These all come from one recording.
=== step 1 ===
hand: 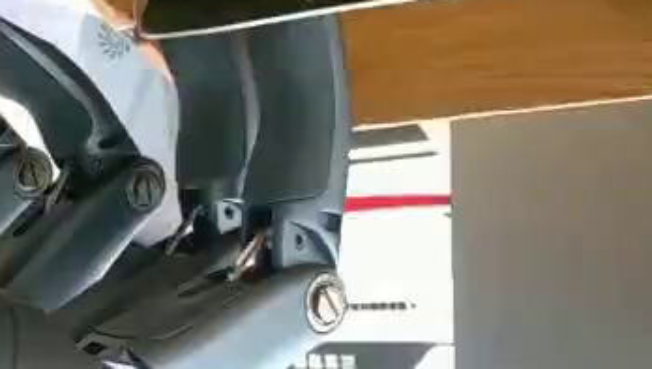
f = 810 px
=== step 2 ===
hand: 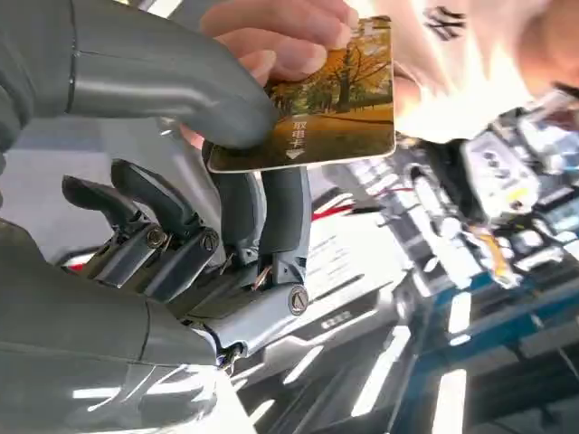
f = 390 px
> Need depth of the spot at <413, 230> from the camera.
Approx. 600.8 cm.
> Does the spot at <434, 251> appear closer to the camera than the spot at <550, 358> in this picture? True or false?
False.
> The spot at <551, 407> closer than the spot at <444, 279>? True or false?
True.
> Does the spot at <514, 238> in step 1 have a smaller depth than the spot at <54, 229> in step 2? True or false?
True.
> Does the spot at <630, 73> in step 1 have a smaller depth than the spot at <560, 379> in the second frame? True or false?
True.
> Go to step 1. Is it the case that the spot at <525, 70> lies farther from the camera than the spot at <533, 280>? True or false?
False.
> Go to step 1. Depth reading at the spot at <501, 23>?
Approx. 15.9 cm.
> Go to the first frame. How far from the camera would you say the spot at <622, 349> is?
Approx. 31.4 cm.
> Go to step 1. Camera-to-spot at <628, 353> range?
Approx. 31.2 cm.
